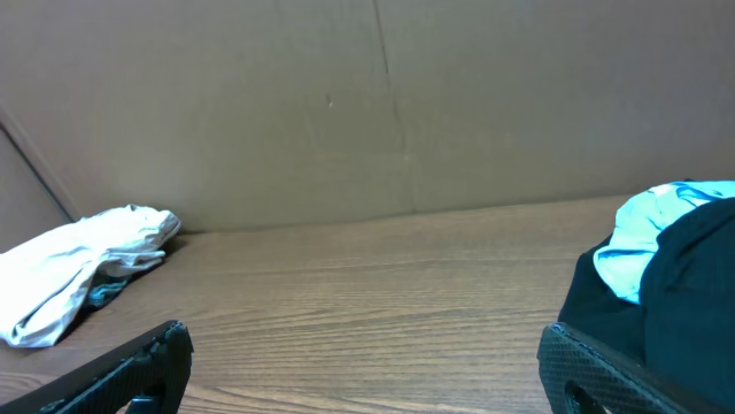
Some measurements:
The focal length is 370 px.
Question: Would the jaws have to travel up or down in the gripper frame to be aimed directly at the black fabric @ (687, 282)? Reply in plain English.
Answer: Move down.

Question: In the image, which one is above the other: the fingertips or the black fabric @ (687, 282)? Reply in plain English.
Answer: In the image, the black fabric @ (687, 282) is above the fingertips.

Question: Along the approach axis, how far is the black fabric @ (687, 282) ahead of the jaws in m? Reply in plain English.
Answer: Something like 0.201 m.

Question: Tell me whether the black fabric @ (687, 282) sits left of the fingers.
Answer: no

